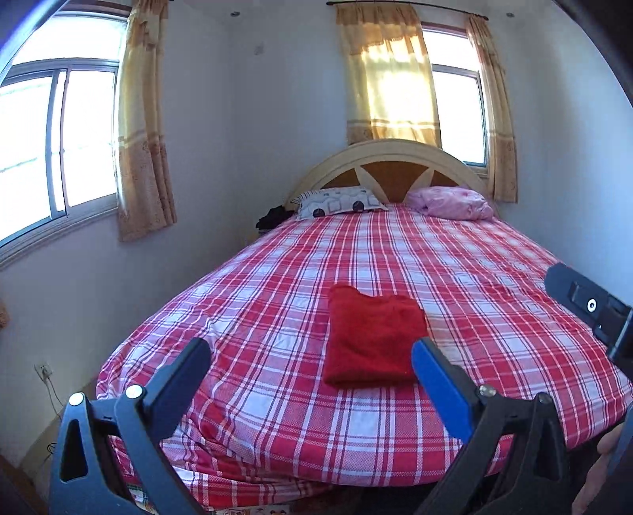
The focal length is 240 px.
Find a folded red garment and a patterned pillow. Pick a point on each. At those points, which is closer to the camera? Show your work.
Folded red garment: pixel (374, 341), depth ~ 39.3 cm
Patterned pillow: pixel (340, 202), depth ~ 153.6 cm
Comparison: 39.3 < 153.6
Closer: folded red garment
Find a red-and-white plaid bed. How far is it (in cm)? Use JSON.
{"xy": [277, 396], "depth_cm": 35.1}
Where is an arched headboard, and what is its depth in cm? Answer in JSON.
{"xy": [388, 159], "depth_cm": 171.9}
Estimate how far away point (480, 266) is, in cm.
71.7
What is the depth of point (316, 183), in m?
1.963
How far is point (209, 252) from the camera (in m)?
1.815
